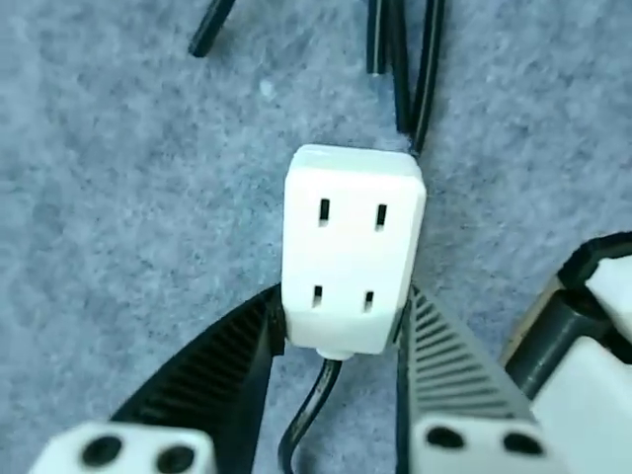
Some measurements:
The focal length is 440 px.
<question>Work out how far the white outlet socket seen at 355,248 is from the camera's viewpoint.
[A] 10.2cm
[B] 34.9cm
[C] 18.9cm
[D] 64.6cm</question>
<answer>[A] 10.2cm</answer>
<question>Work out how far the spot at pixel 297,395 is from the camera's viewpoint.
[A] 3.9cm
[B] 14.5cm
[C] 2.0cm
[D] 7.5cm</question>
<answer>[B] 14.5cm</answer>
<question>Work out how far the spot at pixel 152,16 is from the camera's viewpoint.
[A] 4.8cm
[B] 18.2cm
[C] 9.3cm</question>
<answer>[C] 9.3cm</answer>
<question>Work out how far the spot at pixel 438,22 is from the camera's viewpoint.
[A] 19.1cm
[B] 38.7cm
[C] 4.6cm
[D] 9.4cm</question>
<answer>[D] 9.4cm</answer>
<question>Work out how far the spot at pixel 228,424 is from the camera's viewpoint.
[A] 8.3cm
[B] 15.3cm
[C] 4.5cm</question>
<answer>[A] 8.3cm</answer>
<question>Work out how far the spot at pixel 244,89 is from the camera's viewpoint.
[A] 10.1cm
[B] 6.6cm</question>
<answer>[A] 10.1cm</answer>
